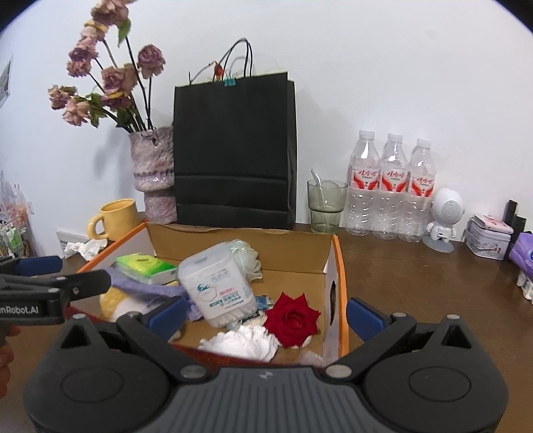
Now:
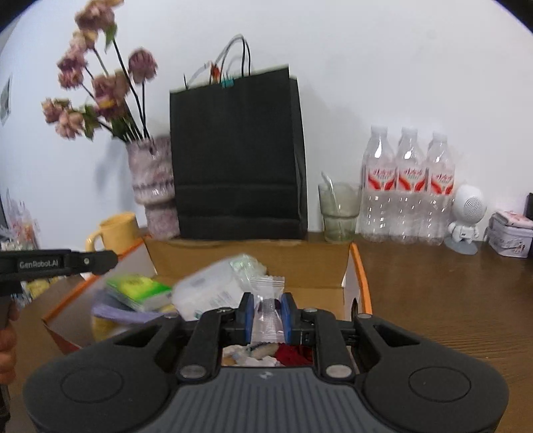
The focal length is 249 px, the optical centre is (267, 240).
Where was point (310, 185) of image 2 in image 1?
[300, 180]
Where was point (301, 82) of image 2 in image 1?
[298, 85]
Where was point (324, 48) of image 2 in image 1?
[322, 54]
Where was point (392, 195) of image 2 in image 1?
[375, 194]
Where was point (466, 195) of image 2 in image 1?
[445, 198]
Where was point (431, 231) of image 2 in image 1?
[410, 230]
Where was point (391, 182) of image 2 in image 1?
[374, 182]
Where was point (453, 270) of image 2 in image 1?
[428, 266]
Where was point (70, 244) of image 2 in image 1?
[64, 227]
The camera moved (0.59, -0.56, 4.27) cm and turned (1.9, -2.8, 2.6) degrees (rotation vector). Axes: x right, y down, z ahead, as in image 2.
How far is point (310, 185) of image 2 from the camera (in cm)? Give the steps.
In image 1: (300, 180)
Lens distortion: small
With the camera's turn undone = (300, 180) rotated by (-1.9, 2.8, -2.6) degrees = (310, 187)
Shift in y = 187 − 185 = 2 px, too small to triangulate
Depth by eye ≈ 50.8 cm
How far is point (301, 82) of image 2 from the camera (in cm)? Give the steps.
In image 1: (298, 85)
Lens distortion: too large to triangulate
Depth by eye ≈ 42.3 cm
